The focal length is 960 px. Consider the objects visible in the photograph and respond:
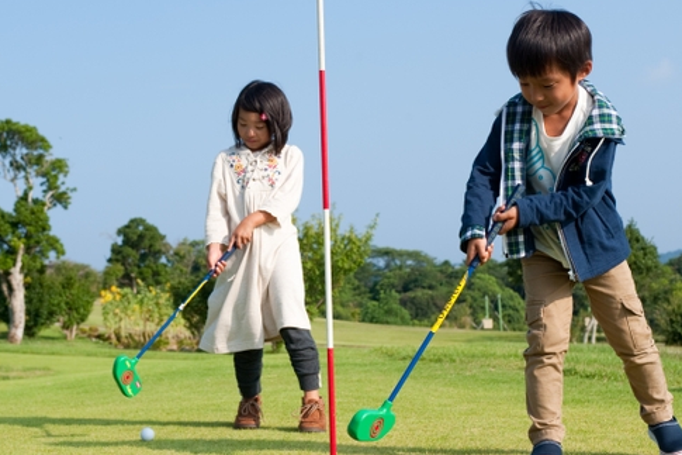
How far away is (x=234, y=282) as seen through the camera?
514 centimetres

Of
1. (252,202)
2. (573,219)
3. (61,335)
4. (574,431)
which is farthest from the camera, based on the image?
(61,335)

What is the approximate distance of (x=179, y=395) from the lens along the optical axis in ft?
23.6

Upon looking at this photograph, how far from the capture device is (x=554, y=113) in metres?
3.75

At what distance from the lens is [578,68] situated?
3.63m

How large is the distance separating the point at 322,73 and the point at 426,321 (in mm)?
41307

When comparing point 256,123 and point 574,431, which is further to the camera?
point 256,123

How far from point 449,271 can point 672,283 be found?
18.8 m

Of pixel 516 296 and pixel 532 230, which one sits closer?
pixel 532 230

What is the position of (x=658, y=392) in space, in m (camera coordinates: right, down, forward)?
(1.22, 0.63, 3.77)

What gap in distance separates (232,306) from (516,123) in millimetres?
2019

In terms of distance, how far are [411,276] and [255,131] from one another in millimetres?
46650

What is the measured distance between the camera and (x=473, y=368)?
8731 mm

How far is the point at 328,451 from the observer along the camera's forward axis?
4031 mm

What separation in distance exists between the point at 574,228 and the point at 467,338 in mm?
26425

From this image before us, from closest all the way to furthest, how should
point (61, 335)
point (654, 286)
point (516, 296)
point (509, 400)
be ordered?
point (509, 400) → point (654, 286) → point (61, 335) → point (516, 296)

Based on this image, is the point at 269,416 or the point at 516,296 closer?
the point at 269,416

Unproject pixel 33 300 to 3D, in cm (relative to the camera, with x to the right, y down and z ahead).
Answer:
(-1021, 242, 3166)

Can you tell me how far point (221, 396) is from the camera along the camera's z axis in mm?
6913

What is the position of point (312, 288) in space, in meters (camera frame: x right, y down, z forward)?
(-0.72, 1.53, 24.48)

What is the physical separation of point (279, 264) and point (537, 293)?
5.62 ft

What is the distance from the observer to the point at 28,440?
4.75 metres

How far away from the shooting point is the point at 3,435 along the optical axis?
5022 mm
